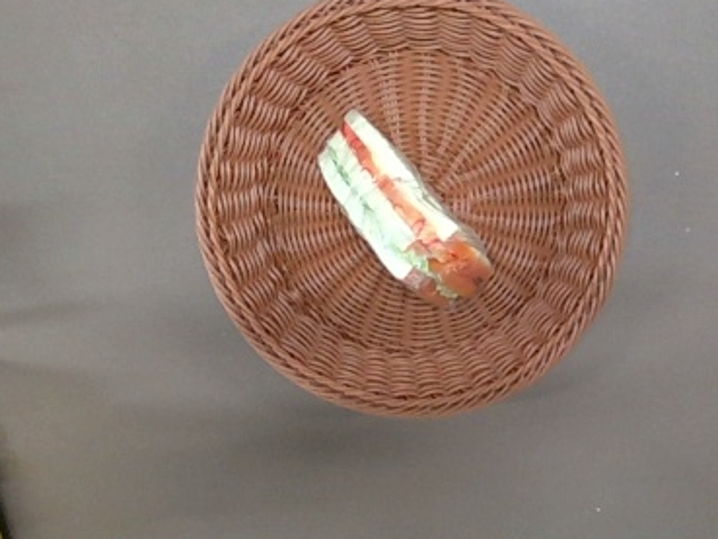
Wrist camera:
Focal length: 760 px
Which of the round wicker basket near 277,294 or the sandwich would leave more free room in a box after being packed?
The sandwich

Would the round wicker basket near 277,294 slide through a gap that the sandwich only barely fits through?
No

